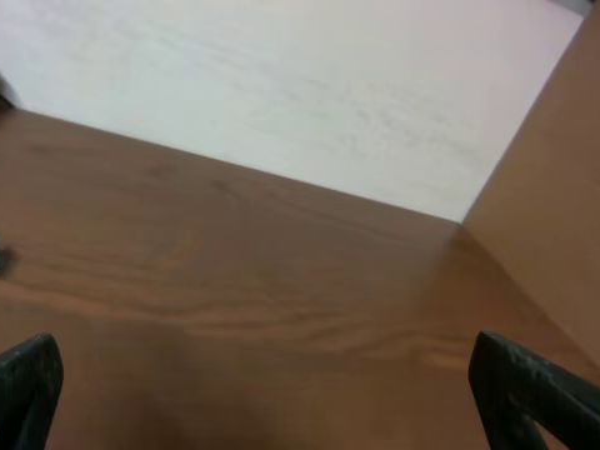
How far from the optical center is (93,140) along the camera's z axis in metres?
0.497

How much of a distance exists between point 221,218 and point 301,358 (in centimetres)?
19.5

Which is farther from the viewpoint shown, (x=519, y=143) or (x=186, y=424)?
(x=519, y=143)

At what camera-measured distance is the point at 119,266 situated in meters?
0.330

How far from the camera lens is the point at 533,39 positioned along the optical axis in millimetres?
589

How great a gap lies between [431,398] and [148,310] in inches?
9.54

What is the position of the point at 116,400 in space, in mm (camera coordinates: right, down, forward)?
(-112, 108, 237)

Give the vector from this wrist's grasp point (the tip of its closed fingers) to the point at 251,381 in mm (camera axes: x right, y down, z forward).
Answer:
(-25, 78, 194)

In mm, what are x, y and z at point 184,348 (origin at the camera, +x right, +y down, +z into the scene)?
(-84, 90, 288)

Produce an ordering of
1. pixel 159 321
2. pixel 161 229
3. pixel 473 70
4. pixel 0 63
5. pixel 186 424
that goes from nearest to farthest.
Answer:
pixel 186 424 → pixel 159 321 → pixel 161 229 → pixel 0 63 → pixel 473 70

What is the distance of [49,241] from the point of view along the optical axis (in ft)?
1.062

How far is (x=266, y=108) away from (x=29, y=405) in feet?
1.723

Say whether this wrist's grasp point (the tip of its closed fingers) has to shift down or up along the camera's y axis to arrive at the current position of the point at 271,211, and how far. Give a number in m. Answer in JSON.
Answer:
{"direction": "up", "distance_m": 0.051}

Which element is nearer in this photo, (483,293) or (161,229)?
(161,229)

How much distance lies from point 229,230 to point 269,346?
158 mm

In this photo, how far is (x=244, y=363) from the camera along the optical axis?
0.299 m

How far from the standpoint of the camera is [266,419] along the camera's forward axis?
0.879 ft

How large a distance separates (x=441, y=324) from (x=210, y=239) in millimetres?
261

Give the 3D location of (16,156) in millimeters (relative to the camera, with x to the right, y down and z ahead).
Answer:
(-305, -74, 407)

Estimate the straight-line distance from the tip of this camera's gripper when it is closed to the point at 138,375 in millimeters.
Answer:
199

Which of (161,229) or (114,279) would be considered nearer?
(114,279)

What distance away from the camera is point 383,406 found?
31.8 cm

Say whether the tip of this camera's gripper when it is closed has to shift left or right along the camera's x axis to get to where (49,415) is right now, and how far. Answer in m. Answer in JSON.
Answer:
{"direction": "left", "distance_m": 0.045}

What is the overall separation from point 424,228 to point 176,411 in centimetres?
50.0

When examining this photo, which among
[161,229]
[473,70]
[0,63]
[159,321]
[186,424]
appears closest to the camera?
[186,424]

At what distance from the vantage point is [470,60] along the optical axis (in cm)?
58.6

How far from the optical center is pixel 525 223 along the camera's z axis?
62.1 centimetres
